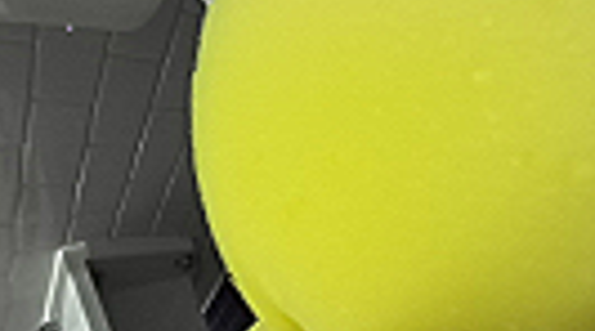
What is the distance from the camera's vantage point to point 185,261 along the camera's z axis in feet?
2.965

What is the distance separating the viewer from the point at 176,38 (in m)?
0.565

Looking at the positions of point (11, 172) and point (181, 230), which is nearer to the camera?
point (11, 172)

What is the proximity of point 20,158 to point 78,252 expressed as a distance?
0.819 feet

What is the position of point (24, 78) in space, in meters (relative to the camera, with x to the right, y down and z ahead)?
(-0.343, -0.109, 0.494)

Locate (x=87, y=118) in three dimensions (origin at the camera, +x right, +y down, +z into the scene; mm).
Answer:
(-309, -69, 576)

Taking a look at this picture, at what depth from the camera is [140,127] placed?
638 millimetres

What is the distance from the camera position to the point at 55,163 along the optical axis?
600 millimetres

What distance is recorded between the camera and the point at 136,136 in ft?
2.115

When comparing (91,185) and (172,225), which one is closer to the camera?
(91,185)

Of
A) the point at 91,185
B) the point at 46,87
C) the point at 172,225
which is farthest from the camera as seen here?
the point at 172,225

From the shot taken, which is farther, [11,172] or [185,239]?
[185,239]

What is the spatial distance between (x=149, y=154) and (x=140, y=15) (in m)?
0.386

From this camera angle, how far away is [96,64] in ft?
1.737

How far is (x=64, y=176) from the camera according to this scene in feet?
2.050

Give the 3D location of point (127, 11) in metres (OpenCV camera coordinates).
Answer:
(-0.139, -0.126, 0.325)

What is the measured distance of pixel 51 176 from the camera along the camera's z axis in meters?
0.611

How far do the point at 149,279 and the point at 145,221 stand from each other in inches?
6.38

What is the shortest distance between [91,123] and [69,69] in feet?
0.307

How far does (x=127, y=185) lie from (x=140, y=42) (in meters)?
0.280

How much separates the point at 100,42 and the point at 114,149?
18.9 centimetres

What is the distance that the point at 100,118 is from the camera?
58.8cm

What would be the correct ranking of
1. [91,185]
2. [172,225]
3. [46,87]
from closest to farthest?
[46,87], [91,185], [172,225]
